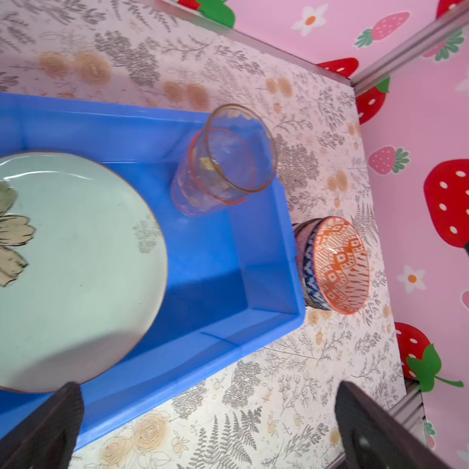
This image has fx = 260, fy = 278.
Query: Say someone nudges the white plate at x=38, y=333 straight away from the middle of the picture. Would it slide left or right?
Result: left
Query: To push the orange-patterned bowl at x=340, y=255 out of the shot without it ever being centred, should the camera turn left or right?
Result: left
